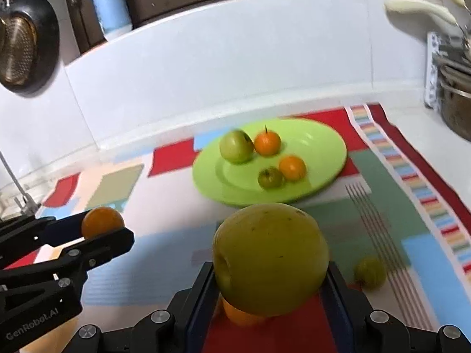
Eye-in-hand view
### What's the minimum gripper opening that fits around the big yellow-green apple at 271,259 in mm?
47

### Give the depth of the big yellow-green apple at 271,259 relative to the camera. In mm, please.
91

